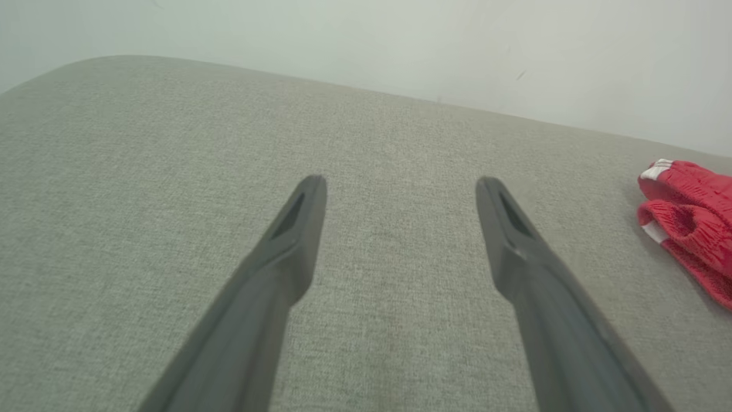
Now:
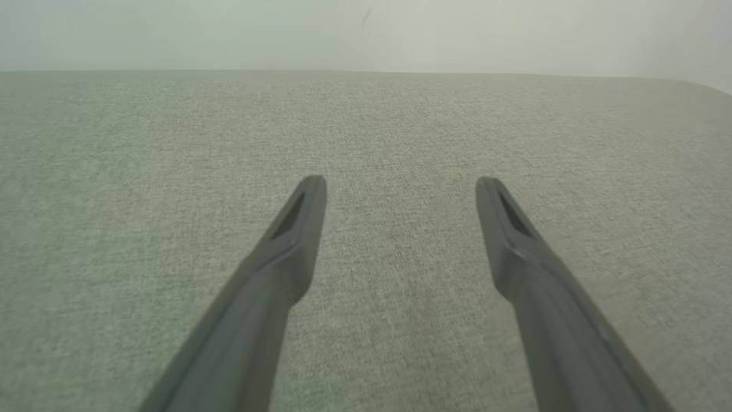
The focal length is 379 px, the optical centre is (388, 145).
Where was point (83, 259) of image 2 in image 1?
[404, 190]
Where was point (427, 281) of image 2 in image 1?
[584, 247]
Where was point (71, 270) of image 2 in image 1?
[401, 194]
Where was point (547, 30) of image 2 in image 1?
[688, 100]
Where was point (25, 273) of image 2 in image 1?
[381, 190]
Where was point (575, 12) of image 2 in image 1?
[719, 88]
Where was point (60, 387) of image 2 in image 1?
[415, 240]
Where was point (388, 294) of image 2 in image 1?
[562, 246]
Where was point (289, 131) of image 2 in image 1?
[489, 147]
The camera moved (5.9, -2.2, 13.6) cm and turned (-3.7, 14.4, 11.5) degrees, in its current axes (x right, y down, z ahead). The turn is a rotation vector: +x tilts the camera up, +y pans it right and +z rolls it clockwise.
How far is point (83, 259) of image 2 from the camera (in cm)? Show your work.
Match in image 1: (404, 190)
Lens distortion: too large to triangulate
Depth ~ 13.3 cm
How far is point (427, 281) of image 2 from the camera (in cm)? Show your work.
Match in image 1: (584, 247)
Lens distortion: small
Without the rotation = (584, 247) rotated by (3.7, -14.4, -11.5) degrees = (486, 185)
Parallax in y = 185 - 281 = -96 px
Pixels from centre = 185 - 145 = 40 px
Depth = (focal length * move down - pixels from centre * move ahead) / parallax = (379 * (-2.2) - 40 * 13.6) / (-96) = (-833.8 - 544) / (-96) = -1377.8 / (-96) = 14.4 cm
